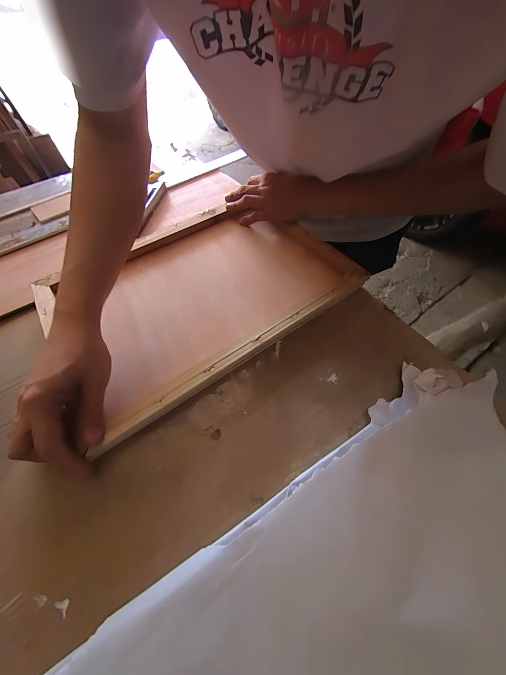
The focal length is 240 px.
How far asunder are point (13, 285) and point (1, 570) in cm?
39.0

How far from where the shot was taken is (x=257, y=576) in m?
0.187

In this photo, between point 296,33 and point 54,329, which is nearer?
point 296,33

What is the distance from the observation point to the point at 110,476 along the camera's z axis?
0.240m

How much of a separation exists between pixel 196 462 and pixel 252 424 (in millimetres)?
70

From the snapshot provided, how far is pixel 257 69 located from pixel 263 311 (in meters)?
0.256

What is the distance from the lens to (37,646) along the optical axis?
0.180 meters

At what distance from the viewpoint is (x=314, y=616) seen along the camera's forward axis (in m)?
0.183

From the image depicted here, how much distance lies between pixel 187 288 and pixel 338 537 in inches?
13.44

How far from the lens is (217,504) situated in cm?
22.7

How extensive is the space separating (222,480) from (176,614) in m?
0.091

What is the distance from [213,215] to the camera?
0.444 metres

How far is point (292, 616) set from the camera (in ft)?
0.598

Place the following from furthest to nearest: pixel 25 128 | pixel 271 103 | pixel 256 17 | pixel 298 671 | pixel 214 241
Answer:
pixel 25 128
pixel 214 241
pixel 271 103
pixel 256 17
pixel 298 671

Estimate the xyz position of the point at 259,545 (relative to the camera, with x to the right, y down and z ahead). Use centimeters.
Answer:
(0.5, 16.6, 19.2)

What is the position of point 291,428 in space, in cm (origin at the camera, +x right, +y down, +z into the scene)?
(4.3, 10.2, 26.8)

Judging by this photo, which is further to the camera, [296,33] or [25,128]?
[25,128]

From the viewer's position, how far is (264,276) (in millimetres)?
385

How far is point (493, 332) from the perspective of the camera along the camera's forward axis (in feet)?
3.829

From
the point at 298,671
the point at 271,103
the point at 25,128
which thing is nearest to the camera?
the point at 298,671

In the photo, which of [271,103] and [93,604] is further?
[271,103]

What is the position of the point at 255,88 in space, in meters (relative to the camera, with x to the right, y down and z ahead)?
(0.003, -0.275, 0.266)

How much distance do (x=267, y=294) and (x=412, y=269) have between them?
1.480 metres
